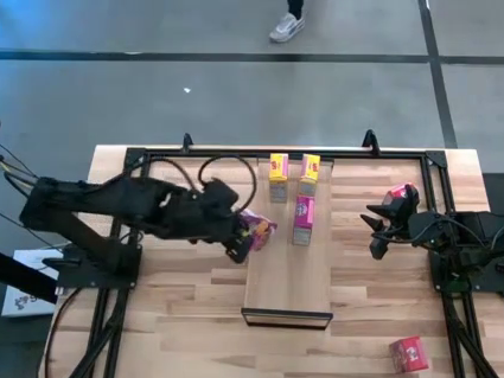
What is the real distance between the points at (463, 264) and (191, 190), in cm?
65.1
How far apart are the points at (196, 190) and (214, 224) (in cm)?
19.1
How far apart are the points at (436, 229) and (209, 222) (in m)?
0.429
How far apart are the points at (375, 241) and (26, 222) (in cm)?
66.7
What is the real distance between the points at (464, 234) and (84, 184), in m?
0.700
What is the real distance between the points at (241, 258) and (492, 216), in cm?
50.4
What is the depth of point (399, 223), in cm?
77.3
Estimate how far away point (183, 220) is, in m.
0.575
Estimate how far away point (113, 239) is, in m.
0.909
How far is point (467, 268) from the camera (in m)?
0.903
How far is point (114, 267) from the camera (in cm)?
91.2
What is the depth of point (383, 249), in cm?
82.3
